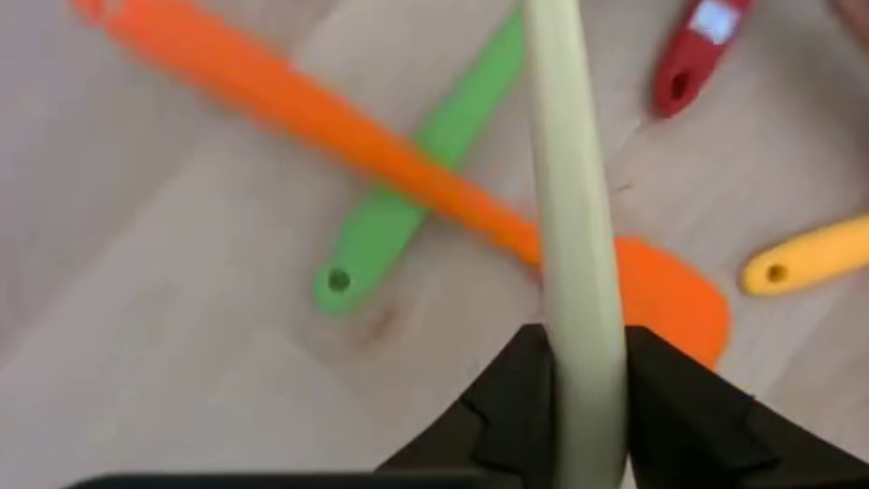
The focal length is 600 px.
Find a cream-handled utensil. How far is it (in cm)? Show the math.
Position in the image: (580, 280)
Edge pixels: (542, 244), (612, 241)
Apparent size = √((612 - 542)² + (244 - 241)²) = 70 px
True size ≈ 1.1 cm
Distance = focal length × true size / apparent size = 600 × 1.1 / 70 = 9.4 cm
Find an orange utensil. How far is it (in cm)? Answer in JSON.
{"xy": [675, 315], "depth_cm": 19.5}
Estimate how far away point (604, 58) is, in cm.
20.0
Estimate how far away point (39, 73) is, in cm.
16.8
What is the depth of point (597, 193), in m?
0.095
